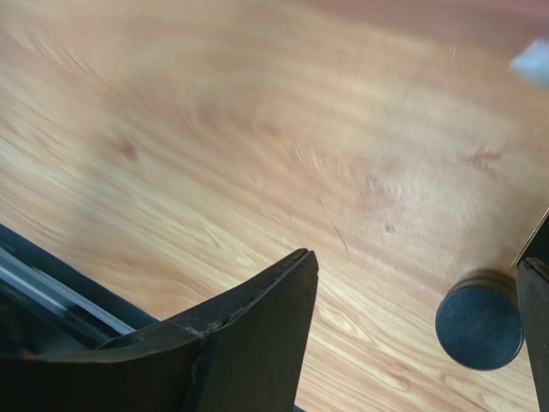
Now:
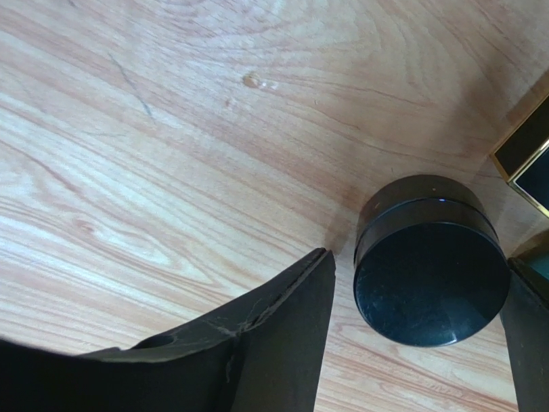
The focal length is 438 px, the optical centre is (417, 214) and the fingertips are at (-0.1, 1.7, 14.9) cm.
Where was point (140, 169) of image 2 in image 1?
[340, 276]
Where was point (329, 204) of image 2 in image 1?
[430, 292]
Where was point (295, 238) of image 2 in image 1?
[413, 313]
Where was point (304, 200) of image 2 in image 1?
[417, 289]
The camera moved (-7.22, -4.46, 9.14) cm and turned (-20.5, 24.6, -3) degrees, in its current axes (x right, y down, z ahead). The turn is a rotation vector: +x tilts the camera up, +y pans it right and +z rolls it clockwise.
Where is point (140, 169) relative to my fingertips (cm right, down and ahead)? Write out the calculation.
Same point in image 1: (340, 276)
Lens distortion: small
Corrected for the turn = (340, 276) rotated by (20.5, -24.6, 3) degrees = (110, 100)
Parallax in y = 100 - 169 = -69 px
Pixels from centre = 100 - 214 = -114 px
Depth = (focal length · move down - pixels from centre · move ahead) / parallax = (438 · (-4.46) - (-114) · 9.14) / (-69) = (-1953.48 - (-1041.96)) / (-69) = -911.52 / (-69) = 13.2 cm
Right of the camera = (x - centre x) · depth / focal length = (140 - 417) · 13.2 / 438 = -8.3 cm
Down from the camera = (y - centre y) · depth / focal length = (169 - 214) · 13.2 / 438 = -1.4 cm
Offset = (right, down, depth) - fingertips = (-8.3, -1.4, 13.2) - (-0.1, 1.7, 14.9) = (-8.2, -3.1, -1.7) cm
If I closed now, would that point be between the fingertips? no
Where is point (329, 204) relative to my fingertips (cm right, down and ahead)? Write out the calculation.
Same point in image 1: (430, 292)
Lens distortion: small
Corrected for the turn = (430, 292) rotated by (20.5, -24.6, 3) degrees = (230, 126)
Parallax in x = 230 - 329 = -99 px
Pixels from centre = 230 - 417 = -187 px
Depth = (focal length · move right - pixels from centre · move ahead) / parallax = (438 · (-7.22) - (-187) · 9.14) / (-99) = (-3162.36 - (-1709.18)) / (-99) = -1453.18 / (-99) = 14.7 cm
Right of the camera = (x - centre x) · depth / focal length = (329 - 417) · 14.7 / 438 = -3.0 cm
Down from the camera = (y - centre y) · depth / focal length = (204 - 214) · 14.7 / 438 = -0.3 cm
Offset = (right, down, depth) - fingertips = (-3.0, -0.3, 14.7) - (-0.1, 1.7, 14.9) = (-2.9, -2.0, -0.2) cm
If I closed now, would that point be between the fingertips? maybe
